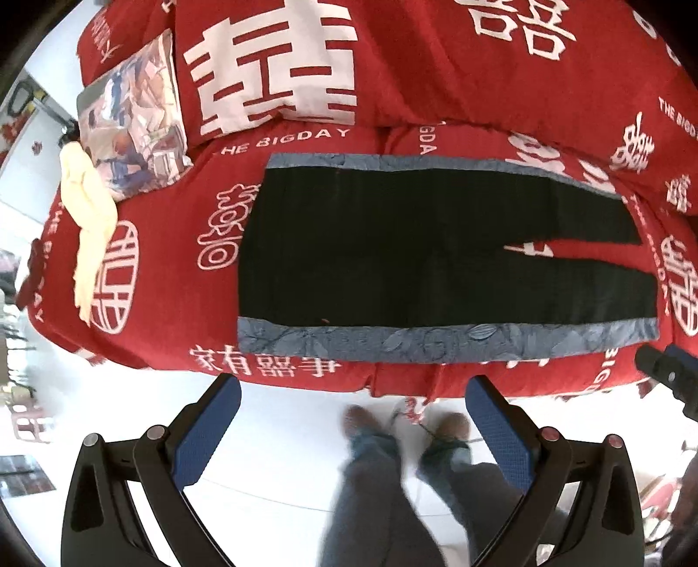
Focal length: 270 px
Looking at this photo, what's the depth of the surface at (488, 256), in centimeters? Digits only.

35.9

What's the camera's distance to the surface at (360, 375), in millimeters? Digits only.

386

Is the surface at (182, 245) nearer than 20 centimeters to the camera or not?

No.

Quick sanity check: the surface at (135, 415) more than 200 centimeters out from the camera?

No.

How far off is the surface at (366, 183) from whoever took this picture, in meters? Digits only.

0.416

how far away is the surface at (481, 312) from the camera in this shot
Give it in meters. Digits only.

0.346

